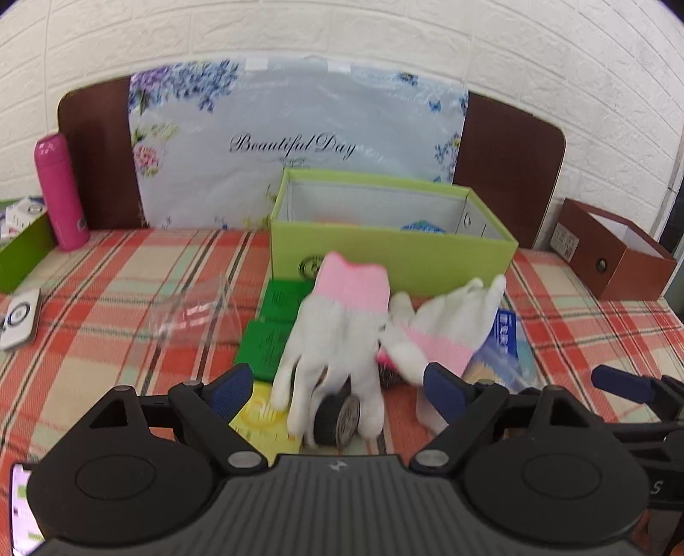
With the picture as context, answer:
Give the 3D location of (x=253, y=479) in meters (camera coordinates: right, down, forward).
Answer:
(-0.017, 0.037, 0.053)

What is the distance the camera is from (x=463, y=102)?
0.37 meters

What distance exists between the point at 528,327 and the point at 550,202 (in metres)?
0.30

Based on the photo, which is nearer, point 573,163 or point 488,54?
point 488,54

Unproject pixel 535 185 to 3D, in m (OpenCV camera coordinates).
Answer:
(0.337, -0.177, 0.447)

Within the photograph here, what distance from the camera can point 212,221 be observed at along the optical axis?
1.498 ft

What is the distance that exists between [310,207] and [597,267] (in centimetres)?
48.6

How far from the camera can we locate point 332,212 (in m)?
0.45

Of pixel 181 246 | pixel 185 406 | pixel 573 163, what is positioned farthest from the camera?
pixel 573 163

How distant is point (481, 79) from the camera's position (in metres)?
0.36

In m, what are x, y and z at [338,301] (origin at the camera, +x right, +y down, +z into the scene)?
(0.001, 0.010, 0.267)

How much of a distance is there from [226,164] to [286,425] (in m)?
0.35

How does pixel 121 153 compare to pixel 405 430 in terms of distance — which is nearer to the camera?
pixel 405 430

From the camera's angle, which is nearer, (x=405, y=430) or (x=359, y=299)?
(x=405, y=430)

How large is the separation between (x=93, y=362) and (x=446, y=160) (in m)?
0.51

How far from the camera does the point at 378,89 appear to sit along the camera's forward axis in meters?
0.36

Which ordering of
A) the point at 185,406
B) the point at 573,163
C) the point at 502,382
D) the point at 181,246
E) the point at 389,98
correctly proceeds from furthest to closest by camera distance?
the point at 573,163 > the point at 181,246 > the point at 389,98 > the point at 502,382 > the point at 185,406

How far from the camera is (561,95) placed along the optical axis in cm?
36.3

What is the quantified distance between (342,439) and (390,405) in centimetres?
6.1

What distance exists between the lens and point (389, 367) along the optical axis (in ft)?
0.78

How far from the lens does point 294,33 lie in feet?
1.04

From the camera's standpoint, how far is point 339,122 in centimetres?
38.1

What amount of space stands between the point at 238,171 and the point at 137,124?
17.6 cm
